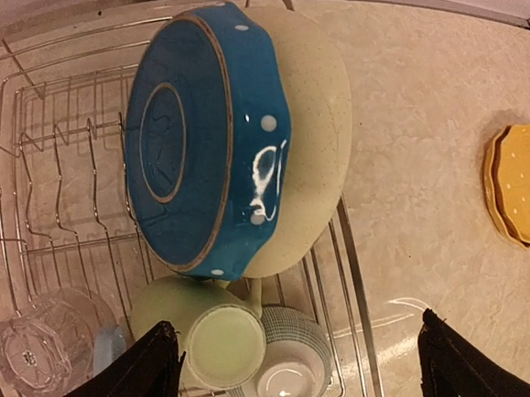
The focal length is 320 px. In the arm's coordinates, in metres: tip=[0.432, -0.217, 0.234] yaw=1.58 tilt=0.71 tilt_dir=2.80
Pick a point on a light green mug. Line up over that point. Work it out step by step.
Light green mug: pixel (218, 327)
Going straight down, the gripper lands at: (244, 287)
Error right in the image ≈ -0.022 m
Error up in the image ≈ -0.020 m
Image right, in the arm's axes = (cos(yaw), sin(yaw)) = (cos(1.58), sin(1.58)) = (-0.009, 1.000)
Image up, in the arm's axes = (-sin(yaw), cos(yaw)) = (-1.000, -0.009)
Move = error right · image right + error up · image up = -0.022 · (-0.009, 1.000) + (-0.020) · (-1.000, -0.009) = (0.020, -0.022) m
Goal = tip + move = (0.432, -0.217) + (0.020, -0.022) = (0.452, -0.239) m
Length of the move = √(0.020² + (-0.022)²) = 0.030 m
Lined up before moving (within 0.02 m)? 0.030 ≥ 0.02, so no
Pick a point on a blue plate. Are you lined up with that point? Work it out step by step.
Blue plate: pixel (208, 134)
Going straight down, the gripper lands at: (244, 287)
Error right in the image ≈ -0.028 m
Error up in the image ≈ 0.085 m
Image right, in the arm's axes = (cos(yaw), sin(yaw)) = (cos(1.58), sin(1.58)) = (-0.009, 1.000)
Image up, in the arm's axes = (-sin(yaw), cos(yaw)) = (-1.000, -0.009)
Move = error right · image right + error up · image up = -0.028 · (-0.009, 1.000) + 0.085 · (-1.000, -0.009) = (-0.085, -0.029) m
Goal = tip + move = (0.432, -0.217) + (-0.085, -0.029) = (0.347, -0.246) m
Length of the move = √((-0.085)² + (-0.029)²) = 0.090 m
Lined up (within 0.02 m)? 0.090 ≥ 0.02, so no
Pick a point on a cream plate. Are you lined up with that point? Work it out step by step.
Cream plate: pixel (314, 77)
Going straight down, the gripper lands at: (244, 287)
Error right in the image ≈ 0.024 m
Error up in the image ≈ 0.115 m
Image right, in the arm's axes = (cos(yaw), sin(yaw)) = (cos(1.58), sin(1.58)) = (-0.009, 1.000)
Image up, in the arm's axes = (-sin(yaw), cos(yaw)) = (-1.000, -0.009)
Move = error right · image right + error up · image up = 0.024 · (-0.009, 1.000) + 0.115 · (-1.000, -0.009) = (-0.115, 0.023) m
Goal = tip + move = (0.432, -0.217) + (-0.115, 0.023) = (0.317, -0.194) m
Length of the move = √((-0.115)² + 0.023²) = 0.117 m
Lined up (within 0.02 m)? 0.117 ≥ 0.02, so no
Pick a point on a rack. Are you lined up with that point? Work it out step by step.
Rack: pixel (70, 232)
Going straight down, the gripper lands at: (244, 287)
Error right in the image ≈ -0.171 m
Error up in the image ≈ 0.038 m
Image right, in the arm's axes = (cos(yaw), sin(yaw)) = (cos(1.58), sin(1.58)) = (-0.009, 1.000)
Image up, in the arm's axes = (-sin(yaw), cos(yaw)) = (-1.000, -0.009)
Move = error right · image right + error up · image up = -0.171 · (-0.009, 1.000) + 0.038 · (-1.000, -0.009) = (-0.036, -0.171) m
Goal = tip + move = (0.432, -0.217) + (-0.036, -0.171) = (0.396, -0.388) m
Length of the move = √((-0.036)² + (-0.171)²) = 0.175 m
Lined up (within 0.02 m)? 0.175 ≥ 0.02, so no
